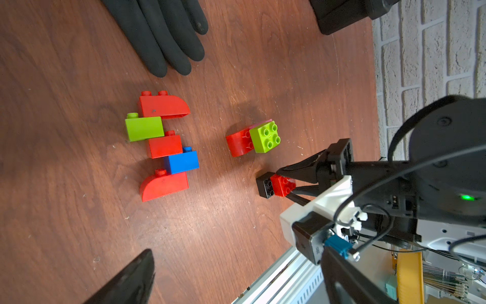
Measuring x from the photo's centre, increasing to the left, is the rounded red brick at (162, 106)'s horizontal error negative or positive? Positive.
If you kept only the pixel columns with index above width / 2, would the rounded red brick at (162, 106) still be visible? No.
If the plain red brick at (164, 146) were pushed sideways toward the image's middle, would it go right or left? Right.
